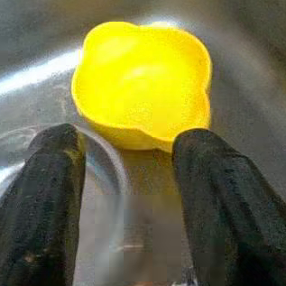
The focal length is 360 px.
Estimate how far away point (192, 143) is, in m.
0.090
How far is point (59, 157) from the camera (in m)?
0.078
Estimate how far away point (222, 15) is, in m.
0.310
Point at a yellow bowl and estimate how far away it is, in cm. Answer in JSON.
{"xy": [144, 82], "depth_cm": 30.2}
